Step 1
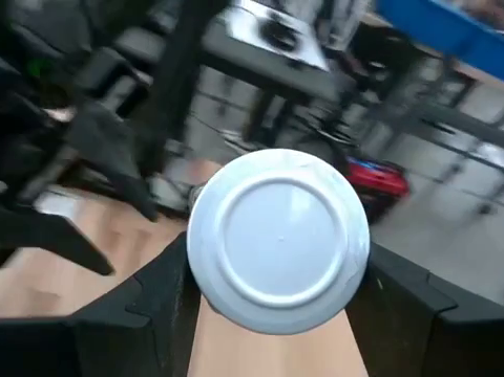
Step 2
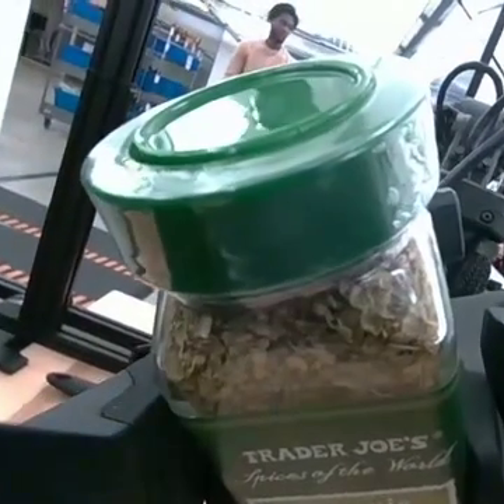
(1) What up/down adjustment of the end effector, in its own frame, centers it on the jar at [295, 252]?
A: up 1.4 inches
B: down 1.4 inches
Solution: A
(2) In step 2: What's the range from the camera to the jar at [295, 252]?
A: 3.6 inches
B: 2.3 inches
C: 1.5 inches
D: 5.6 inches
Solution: B
